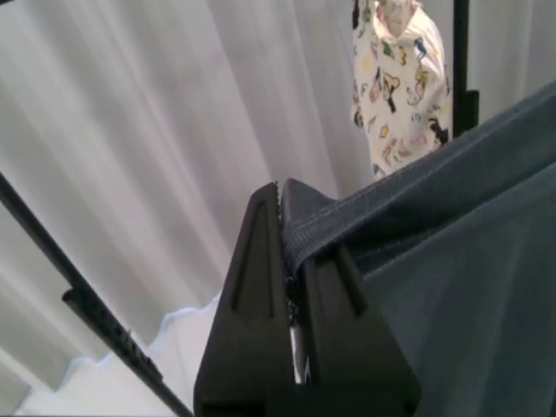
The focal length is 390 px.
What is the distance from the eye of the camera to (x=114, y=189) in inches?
43.85

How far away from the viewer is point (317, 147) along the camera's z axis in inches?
50.65

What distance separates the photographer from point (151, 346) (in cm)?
135.7

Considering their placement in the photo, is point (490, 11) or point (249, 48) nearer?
point (249, 48)

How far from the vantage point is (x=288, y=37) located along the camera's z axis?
1.091 m

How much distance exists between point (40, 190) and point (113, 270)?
0.351 metres

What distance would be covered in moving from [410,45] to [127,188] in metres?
0.896

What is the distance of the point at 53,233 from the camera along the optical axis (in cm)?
107.2

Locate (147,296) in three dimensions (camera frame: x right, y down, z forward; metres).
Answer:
(-0.466, 0.311, 1.346)

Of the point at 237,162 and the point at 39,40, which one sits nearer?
the point at 39,40

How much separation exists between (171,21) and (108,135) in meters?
0.341

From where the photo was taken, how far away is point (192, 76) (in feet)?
3.430

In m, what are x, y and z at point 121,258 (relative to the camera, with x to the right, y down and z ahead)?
(-0.512, 0.165, 1.235)

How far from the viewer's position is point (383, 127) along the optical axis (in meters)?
0.612

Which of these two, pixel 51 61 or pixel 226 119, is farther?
pixel 226 119

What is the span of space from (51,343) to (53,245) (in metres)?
1.006

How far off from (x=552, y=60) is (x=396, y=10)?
1418 mm

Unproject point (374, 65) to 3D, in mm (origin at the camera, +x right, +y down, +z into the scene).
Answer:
(138, -209, 582)

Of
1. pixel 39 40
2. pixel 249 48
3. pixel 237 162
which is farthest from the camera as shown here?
pixel 237 162

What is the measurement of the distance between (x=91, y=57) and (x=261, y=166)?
572 mm

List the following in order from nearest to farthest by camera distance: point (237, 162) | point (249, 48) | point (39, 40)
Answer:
1. point (39, 40)
2. point (249, 48)
3. point (237, 162)

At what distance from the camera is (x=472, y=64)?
1.410m

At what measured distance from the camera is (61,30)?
2.841 ft
